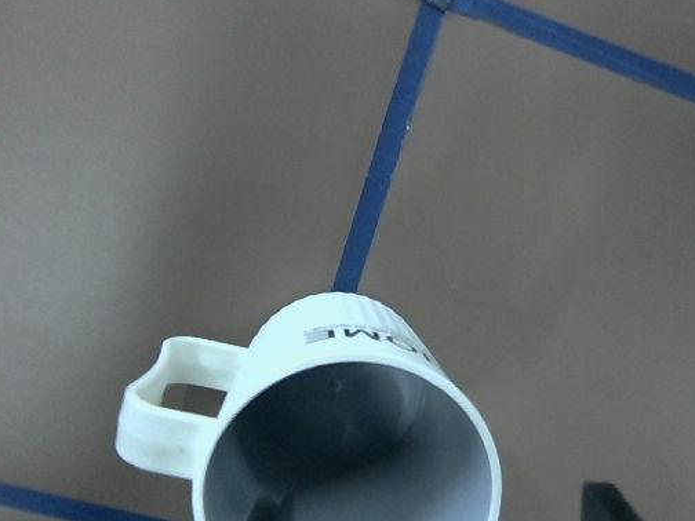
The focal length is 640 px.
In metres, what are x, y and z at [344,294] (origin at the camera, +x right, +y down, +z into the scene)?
(-0.001, 0.014, 0.273)

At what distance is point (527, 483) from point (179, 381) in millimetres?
164

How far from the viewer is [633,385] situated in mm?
287

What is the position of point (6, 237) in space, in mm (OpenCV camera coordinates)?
(-137, -9, 266)

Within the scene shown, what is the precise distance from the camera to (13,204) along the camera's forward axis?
0.264m

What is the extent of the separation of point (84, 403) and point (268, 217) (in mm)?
111

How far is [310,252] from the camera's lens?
0.891 feet

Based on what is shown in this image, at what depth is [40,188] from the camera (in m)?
0.263

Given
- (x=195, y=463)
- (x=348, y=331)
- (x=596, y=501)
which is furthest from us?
(x=348, y=331)

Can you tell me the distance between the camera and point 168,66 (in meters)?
0.259

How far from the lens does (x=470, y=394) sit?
0.284 meters

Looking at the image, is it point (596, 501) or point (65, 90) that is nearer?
point (596, 501)

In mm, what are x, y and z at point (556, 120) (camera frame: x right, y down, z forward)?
(89, -60, 268)

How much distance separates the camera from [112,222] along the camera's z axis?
26.6 centimetres

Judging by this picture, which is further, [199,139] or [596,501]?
[199,139]

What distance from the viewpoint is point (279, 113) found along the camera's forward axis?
263mm

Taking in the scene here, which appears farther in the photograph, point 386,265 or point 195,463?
point 386,265

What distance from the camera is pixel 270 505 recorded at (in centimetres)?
13.8

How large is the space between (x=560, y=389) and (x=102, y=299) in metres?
0.204

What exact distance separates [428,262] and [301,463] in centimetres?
10.1

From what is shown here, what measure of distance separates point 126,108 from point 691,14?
0.237m

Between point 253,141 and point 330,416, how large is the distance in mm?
120

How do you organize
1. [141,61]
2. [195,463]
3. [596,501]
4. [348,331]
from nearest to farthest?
[596,501] → [195,463] → [348,331] → [141,61]
